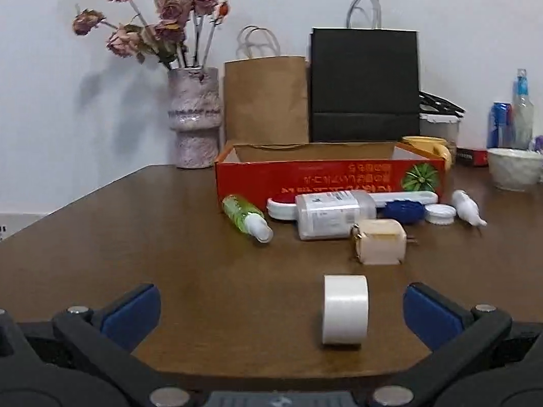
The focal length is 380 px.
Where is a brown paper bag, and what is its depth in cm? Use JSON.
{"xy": [266, 90], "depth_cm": 88.4}
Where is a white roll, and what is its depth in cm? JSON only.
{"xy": [345, 293], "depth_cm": 21.7}
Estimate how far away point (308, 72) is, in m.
0.876
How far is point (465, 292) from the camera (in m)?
0.280
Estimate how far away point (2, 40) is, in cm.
92.0
